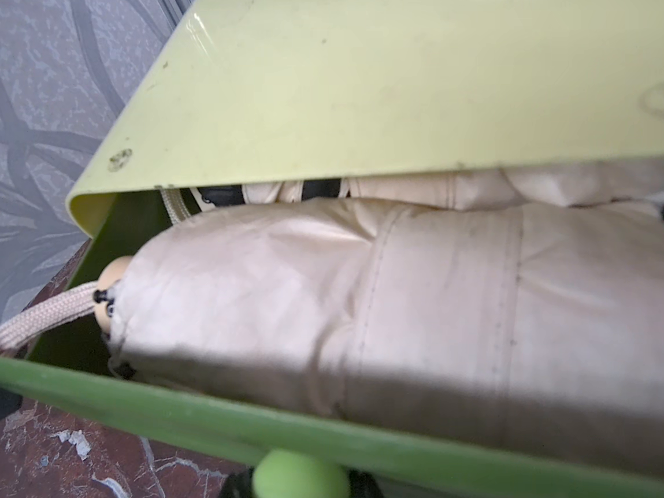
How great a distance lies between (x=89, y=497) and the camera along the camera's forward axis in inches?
11.45

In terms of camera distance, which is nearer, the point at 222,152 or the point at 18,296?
the point at 222,152

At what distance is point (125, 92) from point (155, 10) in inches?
4.83

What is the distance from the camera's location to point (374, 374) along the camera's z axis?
0.266 feet

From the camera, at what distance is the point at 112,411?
0.087 m

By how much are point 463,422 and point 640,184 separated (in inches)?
2.33

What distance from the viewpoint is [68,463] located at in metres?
0.314

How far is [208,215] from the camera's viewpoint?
111 mm

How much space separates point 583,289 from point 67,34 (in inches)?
24.74

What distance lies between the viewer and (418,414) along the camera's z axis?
7.9cm

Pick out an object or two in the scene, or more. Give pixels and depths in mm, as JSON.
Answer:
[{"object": "beige umbrella", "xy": [355, 309], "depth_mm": 88}]

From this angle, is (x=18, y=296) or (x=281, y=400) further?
(x=18, y=296)

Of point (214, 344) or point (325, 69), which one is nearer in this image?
point (214, 344)

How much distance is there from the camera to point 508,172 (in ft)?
0.304

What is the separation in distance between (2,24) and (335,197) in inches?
21.86

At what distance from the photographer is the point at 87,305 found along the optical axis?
123 millimetres

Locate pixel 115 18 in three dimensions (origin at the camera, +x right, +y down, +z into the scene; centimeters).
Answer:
(-30.3, -29.9, 53.2)

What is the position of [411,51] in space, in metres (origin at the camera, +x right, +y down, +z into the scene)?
(0.021, -0.051, 0.113)
